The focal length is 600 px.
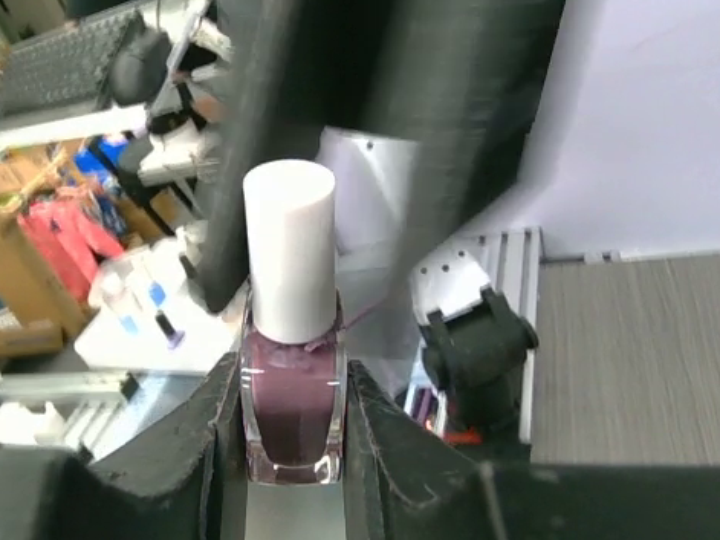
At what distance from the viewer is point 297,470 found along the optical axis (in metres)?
0.116

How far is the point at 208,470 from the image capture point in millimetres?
76

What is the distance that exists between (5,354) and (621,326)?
8.129 feet

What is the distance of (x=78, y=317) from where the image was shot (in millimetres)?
2555

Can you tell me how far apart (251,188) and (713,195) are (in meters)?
0.760

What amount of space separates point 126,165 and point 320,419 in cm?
160.9

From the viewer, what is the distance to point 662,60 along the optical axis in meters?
0.648

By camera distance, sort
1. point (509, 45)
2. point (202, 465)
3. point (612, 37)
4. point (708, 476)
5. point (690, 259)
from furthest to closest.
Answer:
point (690, 259) > point (612, 37) > point (509, 45) > point (202, 465) > point (708, 476)

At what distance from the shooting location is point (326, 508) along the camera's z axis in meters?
0.555

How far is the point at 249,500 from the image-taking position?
58.5 centimetres

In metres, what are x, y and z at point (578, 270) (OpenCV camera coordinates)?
(0.257, 0.001, 0.731)

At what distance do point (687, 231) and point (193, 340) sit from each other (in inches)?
25.00

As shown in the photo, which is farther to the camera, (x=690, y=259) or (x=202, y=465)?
(x=690, y=259)

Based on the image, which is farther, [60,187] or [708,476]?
[60,187]

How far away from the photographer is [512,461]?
537mm

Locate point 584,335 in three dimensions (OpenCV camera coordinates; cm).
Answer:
(23.4, 6.9, 64.4)

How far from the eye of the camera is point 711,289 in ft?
2.122

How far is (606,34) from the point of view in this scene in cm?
64.7

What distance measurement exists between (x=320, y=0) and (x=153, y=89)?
1.785 ft

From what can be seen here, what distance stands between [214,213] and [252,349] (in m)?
0.026

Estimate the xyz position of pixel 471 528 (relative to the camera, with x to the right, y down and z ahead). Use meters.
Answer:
(0.008, 0.019, 0.044)

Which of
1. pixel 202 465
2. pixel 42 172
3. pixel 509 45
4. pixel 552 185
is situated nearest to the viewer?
pixel 202 465

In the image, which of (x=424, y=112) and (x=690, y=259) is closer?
(x=424, y=112)
